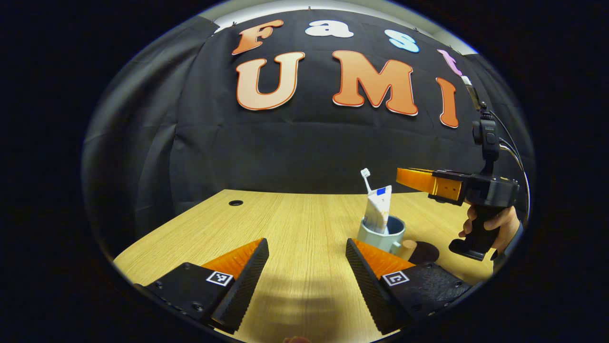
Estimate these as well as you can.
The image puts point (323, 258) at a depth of 0.274 meters.
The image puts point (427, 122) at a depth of 0.484 meters.
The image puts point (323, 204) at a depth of 0.545 meters.
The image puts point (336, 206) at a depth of 0.523 meters.
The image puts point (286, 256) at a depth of 0.280 meters.
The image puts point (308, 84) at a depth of 0.518 meters.
